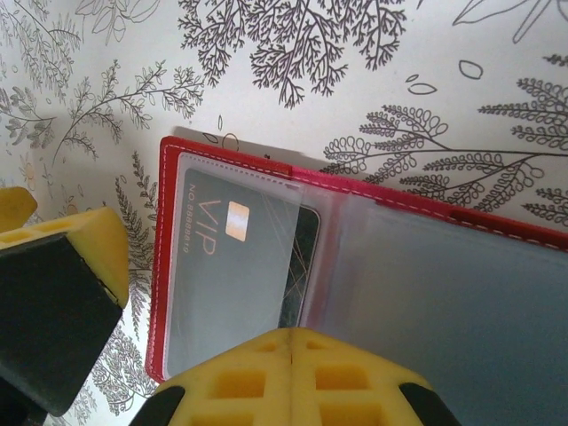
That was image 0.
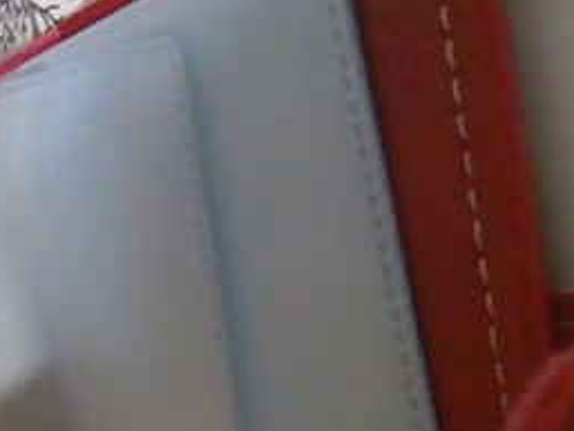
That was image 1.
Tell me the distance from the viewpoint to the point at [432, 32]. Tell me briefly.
Looks like 78 mm.
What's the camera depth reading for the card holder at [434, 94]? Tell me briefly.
Around 79 mm.
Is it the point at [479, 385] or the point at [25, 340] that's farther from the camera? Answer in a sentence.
The more distant is the point at [25, 340].
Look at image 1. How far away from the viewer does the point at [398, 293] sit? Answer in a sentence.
The camera is 84 mm from the point at [398, 293].
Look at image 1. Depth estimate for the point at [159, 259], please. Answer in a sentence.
That's 102 mm.
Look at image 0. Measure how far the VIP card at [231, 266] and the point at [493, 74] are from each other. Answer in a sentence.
It's about 91 mm.
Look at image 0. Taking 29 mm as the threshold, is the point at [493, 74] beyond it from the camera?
Yes
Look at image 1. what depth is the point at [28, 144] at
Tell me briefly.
Maybe 112 mm.
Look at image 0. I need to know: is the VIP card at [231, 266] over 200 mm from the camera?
No
